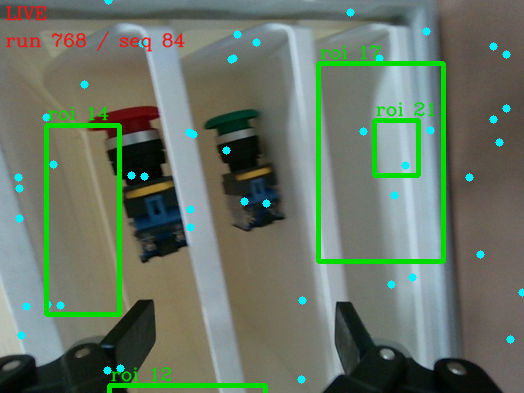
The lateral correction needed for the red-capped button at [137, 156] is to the left.
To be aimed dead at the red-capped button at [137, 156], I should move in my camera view up.
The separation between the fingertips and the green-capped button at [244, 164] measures 9.8 centimeters.
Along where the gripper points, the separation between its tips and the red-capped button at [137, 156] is 0.7 centimeters.
